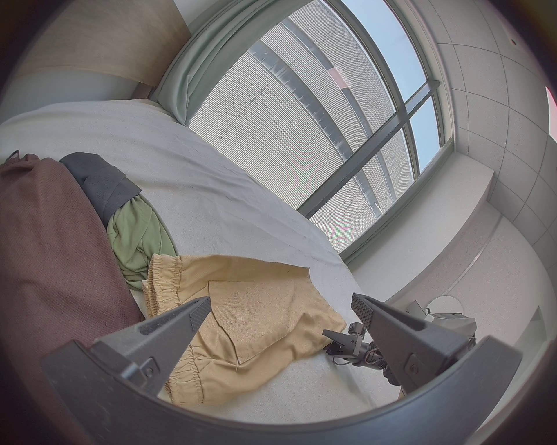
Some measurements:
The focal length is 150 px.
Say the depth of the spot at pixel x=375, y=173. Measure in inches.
57.8 inches.
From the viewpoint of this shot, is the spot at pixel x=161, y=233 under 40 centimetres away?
Yes.
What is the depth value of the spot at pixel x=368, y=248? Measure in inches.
75.5 inches.
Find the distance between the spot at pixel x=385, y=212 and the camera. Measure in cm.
175.3 centimetres.
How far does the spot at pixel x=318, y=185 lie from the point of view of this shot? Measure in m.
1.502 metres.
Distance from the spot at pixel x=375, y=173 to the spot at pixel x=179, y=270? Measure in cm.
188.9 centimetres.
